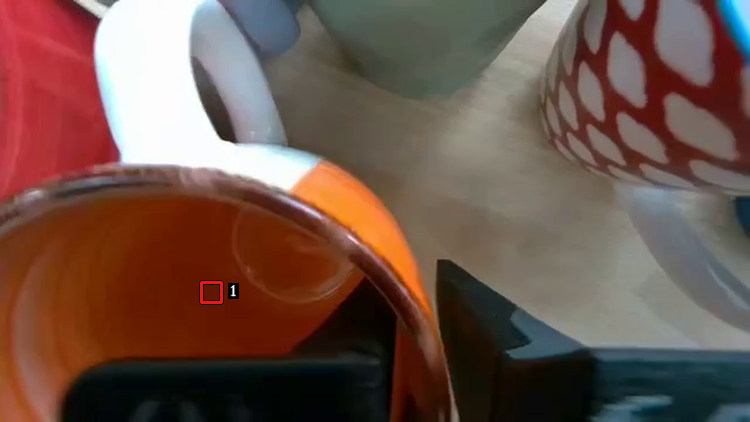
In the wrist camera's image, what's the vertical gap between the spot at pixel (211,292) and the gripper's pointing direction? Down: 0.012m.
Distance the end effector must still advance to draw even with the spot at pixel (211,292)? 0.011m.
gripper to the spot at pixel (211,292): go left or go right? Left.
